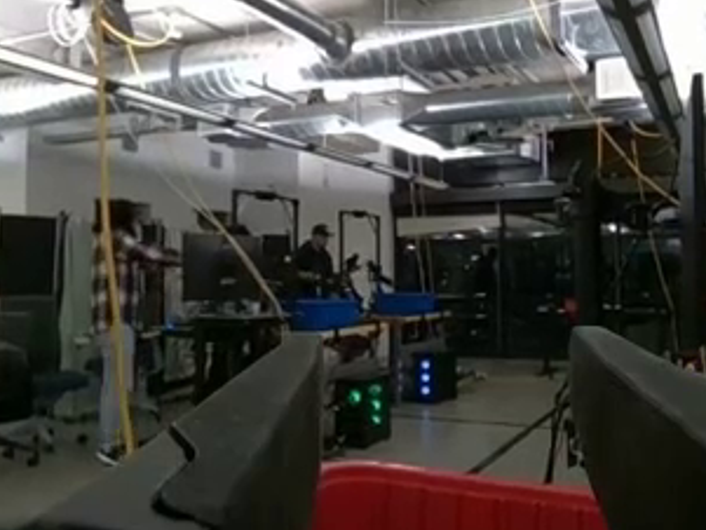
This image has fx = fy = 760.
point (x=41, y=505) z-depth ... 3.98 m
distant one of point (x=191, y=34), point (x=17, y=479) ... Point (x=191, y=34)
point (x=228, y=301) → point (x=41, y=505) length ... 1.50 m
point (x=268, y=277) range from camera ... 5.11 m
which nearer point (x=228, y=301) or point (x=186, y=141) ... Point (x=228, y=301)
